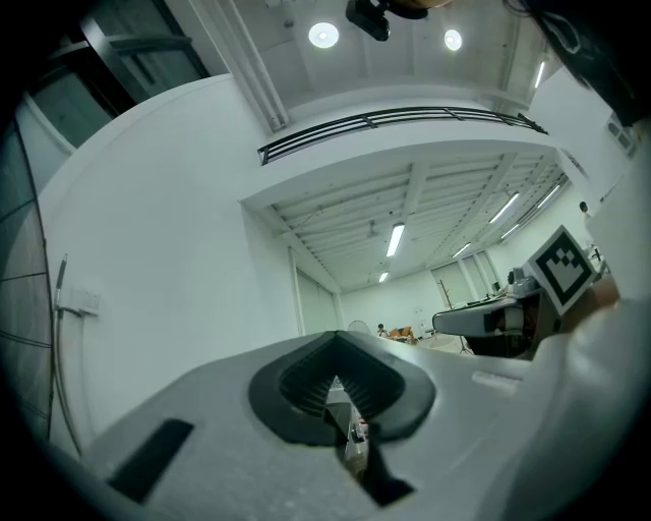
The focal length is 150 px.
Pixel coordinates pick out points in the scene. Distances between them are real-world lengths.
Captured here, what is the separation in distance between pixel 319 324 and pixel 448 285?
15.549 ft

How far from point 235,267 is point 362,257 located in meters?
2.992

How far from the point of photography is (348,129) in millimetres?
1560

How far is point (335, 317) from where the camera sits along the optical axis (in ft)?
15.010

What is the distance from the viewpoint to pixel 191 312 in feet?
1.989

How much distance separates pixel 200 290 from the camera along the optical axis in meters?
0.704

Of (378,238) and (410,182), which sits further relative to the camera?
(378,238)

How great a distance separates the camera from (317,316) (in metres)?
3.060

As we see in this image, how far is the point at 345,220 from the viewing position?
223.2 centimetres

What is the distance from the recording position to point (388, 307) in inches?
188.07

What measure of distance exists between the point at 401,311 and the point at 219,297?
5098mm

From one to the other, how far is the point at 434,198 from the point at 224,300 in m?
2.922

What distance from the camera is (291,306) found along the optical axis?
1778 mm

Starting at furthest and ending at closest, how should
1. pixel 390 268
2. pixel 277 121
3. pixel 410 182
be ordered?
pixel 390 268, pixel 277 121, pixel 410 182

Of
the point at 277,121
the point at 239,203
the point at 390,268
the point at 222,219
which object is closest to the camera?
the point at 222,219

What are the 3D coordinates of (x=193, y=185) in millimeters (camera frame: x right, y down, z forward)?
(-889, -490, 760)

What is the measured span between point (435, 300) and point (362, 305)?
2518mm

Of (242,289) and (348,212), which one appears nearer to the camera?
(242,289)

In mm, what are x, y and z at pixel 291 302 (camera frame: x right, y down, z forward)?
(-455, 526, 1810)

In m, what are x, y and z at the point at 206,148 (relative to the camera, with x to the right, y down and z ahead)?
(-0.986, -0.909, 0.883)

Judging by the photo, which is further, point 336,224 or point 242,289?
point 336,224

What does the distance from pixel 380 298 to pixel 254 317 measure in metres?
4.589

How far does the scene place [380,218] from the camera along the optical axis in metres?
2.338
